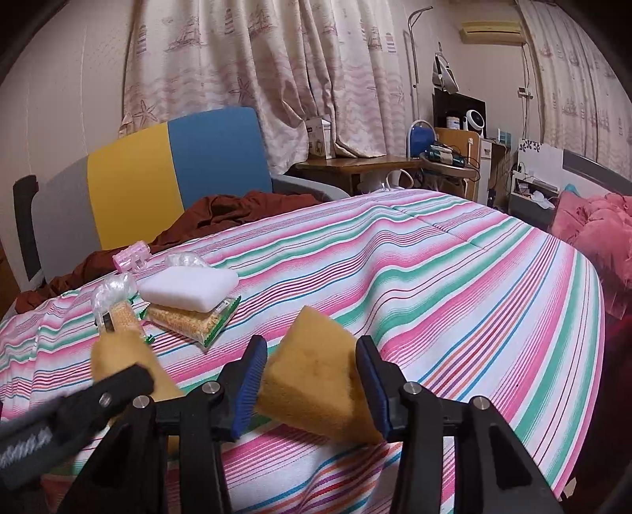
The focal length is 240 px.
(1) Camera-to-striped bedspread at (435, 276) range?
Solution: 0.242 m, roughly.
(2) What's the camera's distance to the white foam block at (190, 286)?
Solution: About 0.200 m from the camera.
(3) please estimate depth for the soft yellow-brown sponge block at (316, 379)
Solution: 0.098 m, roughly.
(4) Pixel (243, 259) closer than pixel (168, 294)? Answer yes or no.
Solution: no
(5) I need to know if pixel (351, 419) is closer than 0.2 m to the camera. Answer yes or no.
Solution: yes
